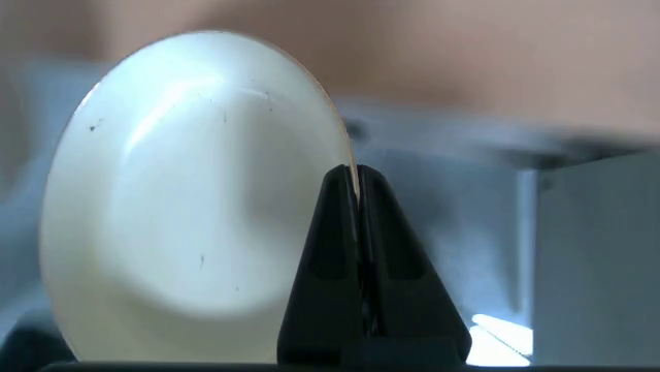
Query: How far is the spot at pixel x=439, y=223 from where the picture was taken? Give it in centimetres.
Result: 89.5cm.
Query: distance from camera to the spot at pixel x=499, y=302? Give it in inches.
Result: 33.7in.
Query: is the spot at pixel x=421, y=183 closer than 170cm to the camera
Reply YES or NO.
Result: YES.
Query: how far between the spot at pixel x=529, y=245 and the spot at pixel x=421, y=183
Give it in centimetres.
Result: 29.6cm.
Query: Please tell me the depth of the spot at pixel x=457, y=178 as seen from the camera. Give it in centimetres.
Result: 87.5cm.
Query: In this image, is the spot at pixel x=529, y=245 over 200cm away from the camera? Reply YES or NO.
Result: NO.
